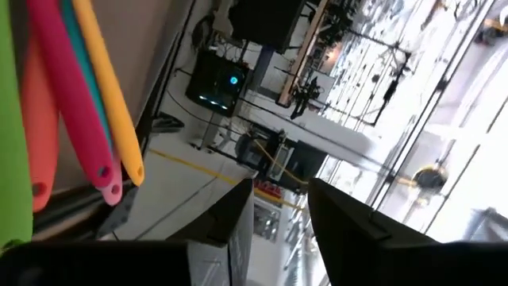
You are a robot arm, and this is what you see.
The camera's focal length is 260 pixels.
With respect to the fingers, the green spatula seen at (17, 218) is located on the left.
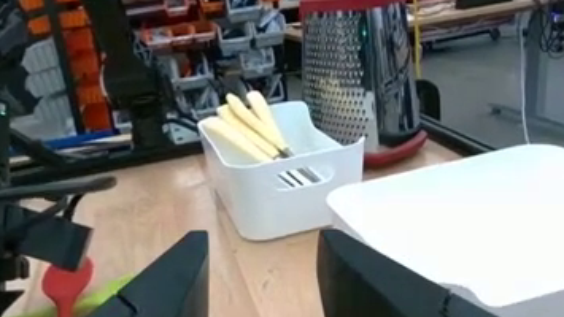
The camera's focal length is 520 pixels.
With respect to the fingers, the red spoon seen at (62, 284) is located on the left.
